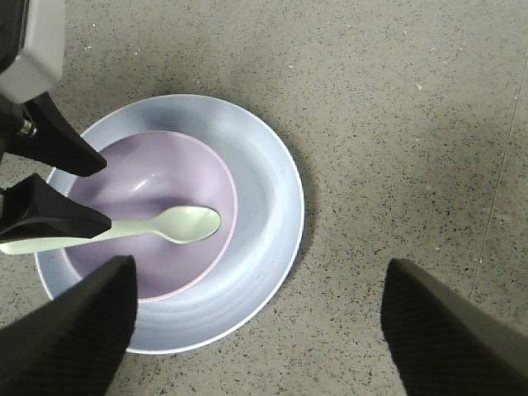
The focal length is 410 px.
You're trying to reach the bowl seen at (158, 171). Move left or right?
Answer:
Left
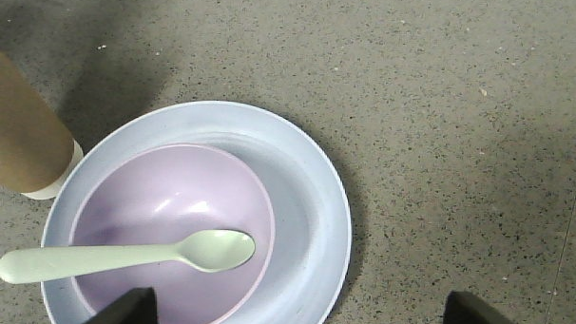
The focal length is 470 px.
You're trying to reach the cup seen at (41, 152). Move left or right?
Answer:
Left
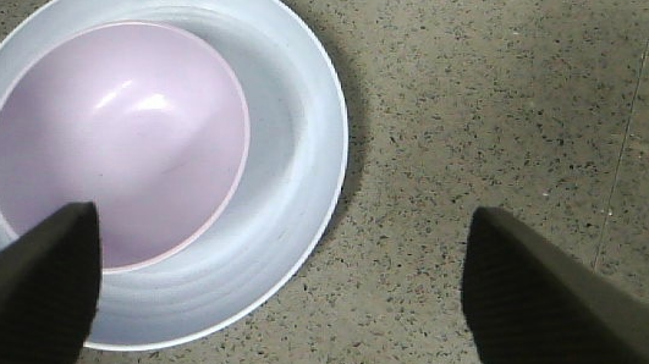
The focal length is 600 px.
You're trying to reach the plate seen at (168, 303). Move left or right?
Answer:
Left
